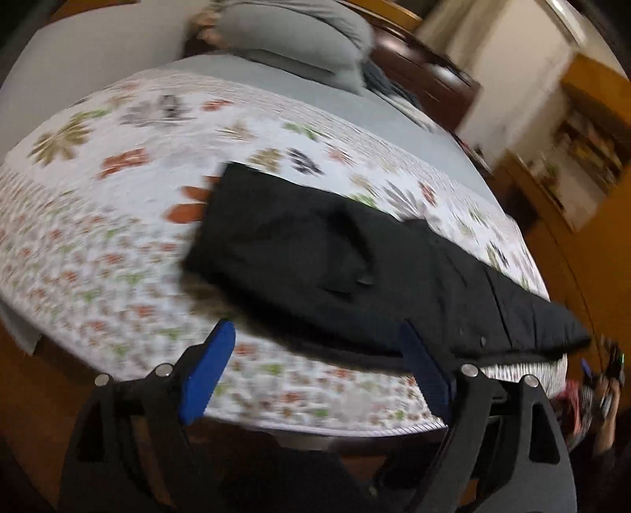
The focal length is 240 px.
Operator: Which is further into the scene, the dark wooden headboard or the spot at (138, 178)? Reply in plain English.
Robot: The dark wooden headboard, I'd say.
